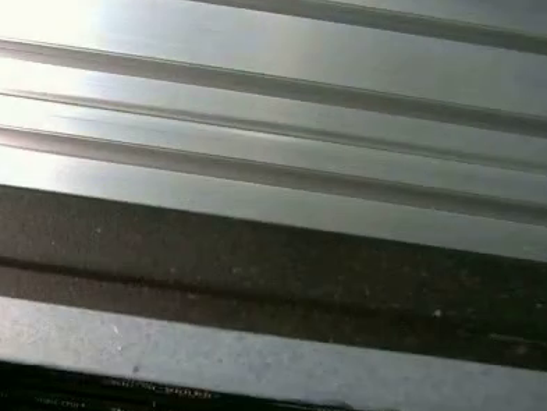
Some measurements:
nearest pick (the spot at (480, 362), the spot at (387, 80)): spot at (480, 362)
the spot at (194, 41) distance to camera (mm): 239
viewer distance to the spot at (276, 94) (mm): 239
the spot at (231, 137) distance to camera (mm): 229
